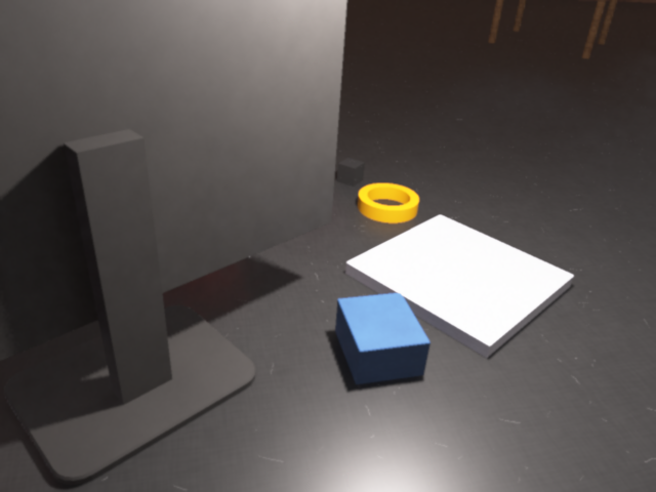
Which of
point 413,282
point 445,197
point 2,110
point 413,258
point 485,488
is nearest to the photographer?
point 2,110

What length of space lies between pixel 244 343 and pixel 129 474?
19.9 centimetres

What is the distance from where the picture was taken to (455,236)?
0.875 metres

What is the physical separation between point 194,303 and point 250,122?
0.275 m

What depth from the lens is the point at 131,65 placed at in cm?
45.1

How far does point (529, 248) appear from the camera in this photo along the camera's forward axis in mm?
897

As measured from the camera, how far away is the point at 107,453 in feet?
1.680

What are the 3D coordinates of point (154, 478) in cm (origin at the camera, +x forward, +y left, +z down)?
(50.5, 15.7, 21.0)

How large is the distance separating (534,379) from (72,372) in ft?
1.680

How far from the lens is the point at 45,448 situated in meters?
0.513

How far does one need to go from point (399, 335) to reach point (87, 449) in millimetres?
329

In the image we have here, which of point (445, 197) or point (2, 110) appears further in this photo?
point (445, 197)

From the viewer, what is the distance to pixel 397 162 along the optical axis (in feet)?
3.846

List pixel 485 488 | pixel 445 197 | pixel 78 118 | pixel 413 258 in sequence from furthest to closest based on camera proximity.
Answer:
pixel 445 197, pixel 413 258, pixel 485 488, pixel 78 118

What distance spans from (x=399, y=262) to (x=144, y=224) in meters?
0.408

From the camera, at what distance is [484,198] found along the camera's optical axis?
3.436 ft

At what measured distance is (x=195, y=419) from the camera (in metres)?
0.564

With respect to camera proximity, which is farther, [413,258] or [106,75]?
[413,258]

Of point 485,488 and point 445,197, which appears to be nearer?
point 485,488

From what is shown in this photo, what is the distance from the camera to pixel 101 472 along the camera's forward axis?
0.502 meters

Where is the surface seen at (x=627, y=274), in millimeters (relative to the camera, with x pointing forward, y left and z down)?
(848, -455, 43)

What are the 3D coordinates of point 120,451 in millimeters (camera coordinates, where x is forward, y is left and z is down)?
(515, 191, 189)

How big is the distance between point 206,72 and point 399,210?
0.498 metres
